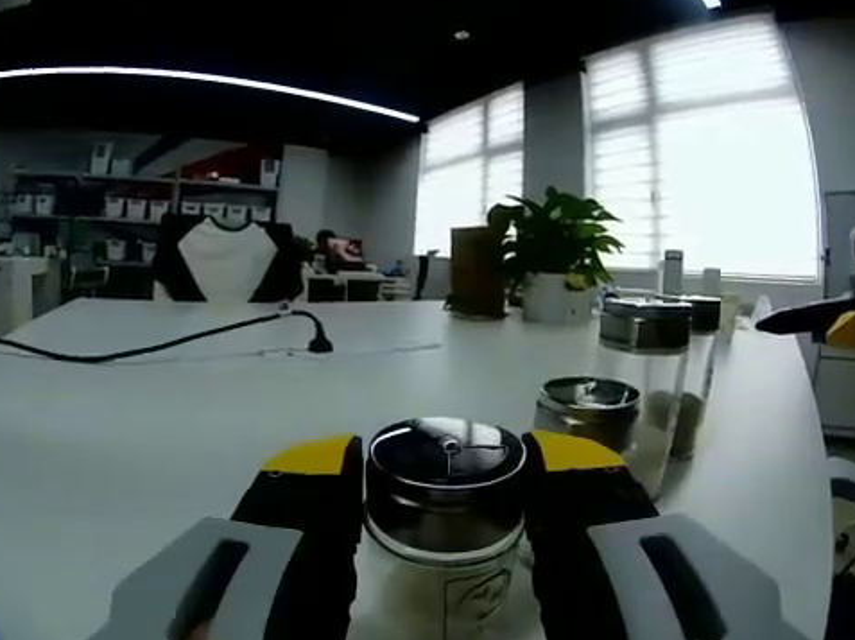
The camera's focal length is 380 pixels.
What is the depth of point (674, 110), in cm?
211.8
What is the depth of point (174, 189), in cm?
387.0
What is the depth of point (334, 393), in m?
0.36
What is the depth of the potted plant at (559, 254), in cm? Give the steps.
Real span ≈ 31.6 cm
Opposite edges: (503, 272), (613, 238)
Span in the image = √((613 − 503)² + (272 − 238)²) = 115 px
Depth = focal length × real span / span in the image = 380 × 31.6 / 115 = 104.4 cm
